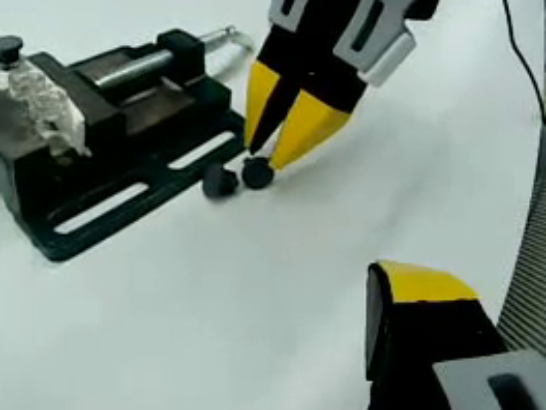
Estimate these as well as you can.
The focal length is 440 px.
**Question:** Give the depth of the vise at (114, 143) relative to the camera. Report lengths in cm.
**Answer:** Estimated at 20.6 cm.

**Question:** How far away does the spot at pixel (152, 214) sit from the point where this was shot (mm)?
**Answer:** 216 mm.

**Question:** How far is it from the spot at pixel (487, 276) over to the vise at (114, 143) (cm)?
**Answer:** roughly 22.1 cm

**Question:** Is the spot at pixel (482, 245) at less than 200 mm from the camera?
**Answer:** no

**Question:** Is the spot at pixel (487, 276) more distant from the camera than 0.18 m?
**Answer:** yes

